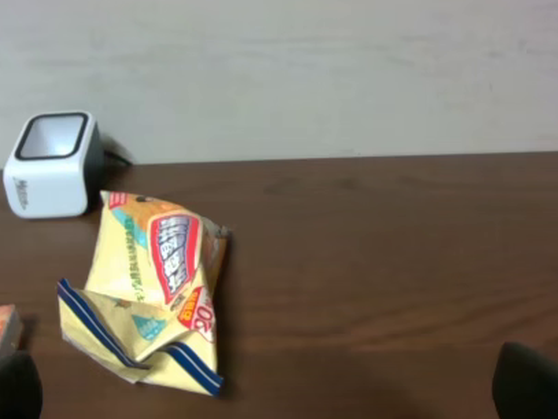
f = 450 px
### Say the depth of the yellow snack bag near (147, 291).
12.9 in

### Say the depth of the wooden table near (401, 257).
16.1 in

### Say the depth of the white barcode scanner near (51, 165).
18.6 in

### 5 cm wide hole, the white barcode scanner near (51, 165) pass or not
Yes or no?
no

